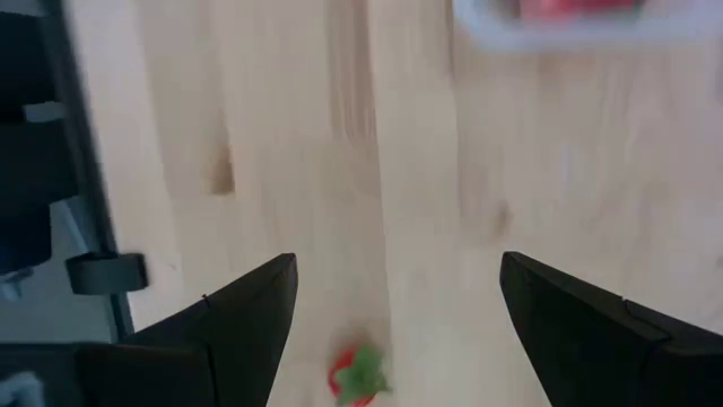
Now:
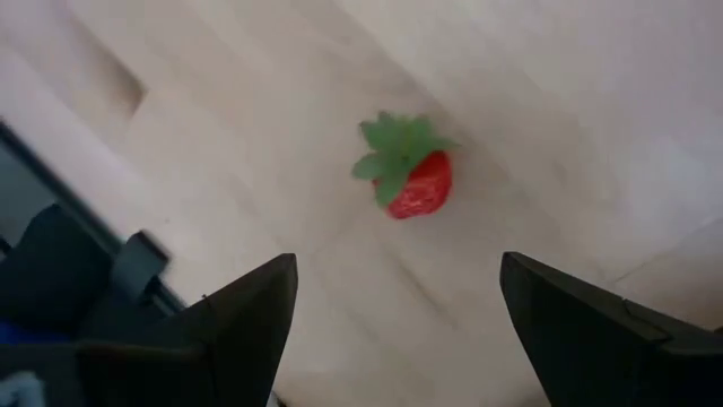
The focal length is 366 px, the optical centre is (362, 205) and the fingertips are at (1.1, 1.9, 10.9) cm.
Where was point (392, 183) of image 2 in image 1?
[348, 395]
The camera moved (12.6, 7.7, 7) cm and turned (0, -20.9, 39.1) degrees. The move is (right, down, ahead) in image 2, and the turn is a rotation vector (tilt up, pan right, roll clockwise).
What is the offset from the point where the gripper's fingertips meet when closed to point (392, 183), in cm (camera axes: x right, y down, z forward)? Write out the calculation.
In image 1: (348, 395)
Lens distortion: small
Without the rotation = (348, 395) rotated by (0, 20.9, -39.1) degrees = (618, 333)
Parallax in x = 618 - 392 = 226 px
Pixels from centre = 618 - 362 = 256 px
Depth = (focal length * move right - pixels from centre * move ahead) / parallax = (366 * 12.6 - 256 * 7) / 226 = (4611.6 - 1792) / 226 = 2819.6 / 226 = 12.5 cm
Right of the camera = (x - centre x) * depth / focal length = (392 - 362) * 12.5 / 366 = 1.0 cm
Down from the camera = (y - centre y) * depth / focal length = (183 - 205) * 12.5 / 366 = -0.8 cm
From the fingertips = (right, down, depth) - fingertips = (1.0, -0.8, 12.5) - (1.1, 1.9, 10.9) = (-0.1, -2.7, 1.6) cm
Would the fingertips close on that exact spot? no
